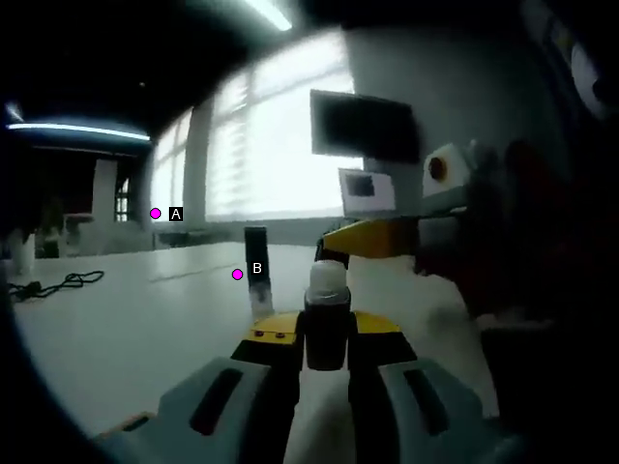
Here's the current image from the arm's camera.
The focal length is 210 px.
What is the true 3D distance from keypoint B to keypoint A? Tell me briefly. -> About 3.627m.
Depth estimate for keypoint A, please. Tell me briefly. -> Approximately 2.872m.
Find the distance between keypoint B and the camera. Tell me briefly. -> 0.478m from the camera.
